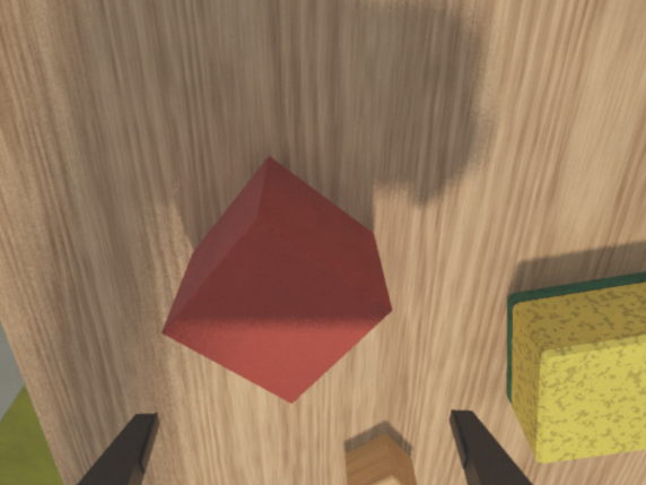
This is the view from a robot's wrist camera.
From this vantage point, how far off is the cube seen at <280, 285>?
15.1 centimetres
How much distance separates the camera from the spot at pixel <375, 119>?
18.0 centimetres
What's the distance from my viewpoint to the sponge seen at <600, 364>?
18.7 centimetres
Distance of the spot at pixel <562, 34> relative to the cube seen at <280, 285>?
12.4 centimetres
